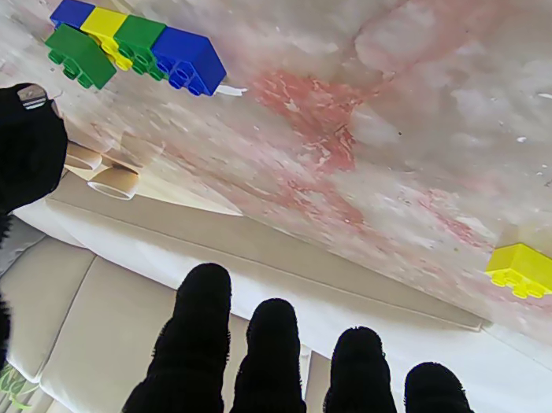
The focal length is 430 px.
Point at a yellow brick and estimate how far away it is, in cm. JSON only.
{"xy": [522, 270], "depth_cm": 26.7}
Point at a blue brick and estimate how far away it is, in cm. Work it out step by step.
Position in the image: (183, 49)
Edge pixels: (157, 40), (220, 82)
Apparent size = sqrt((220 - 157)^2 + (82 - 40)^2) = 76 px
Physical size ≈ 4.3 cm
Depth = focal length * physical size / apparent size = 430 * 4.3 / 76 = 24.3 cm
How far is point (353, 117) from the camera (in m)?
0.236
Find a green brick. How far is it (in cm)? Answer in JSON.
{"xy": [77, 53], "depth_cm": 27.8}
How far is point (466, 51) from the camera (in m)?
0.157
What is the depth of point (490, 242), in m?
0.289
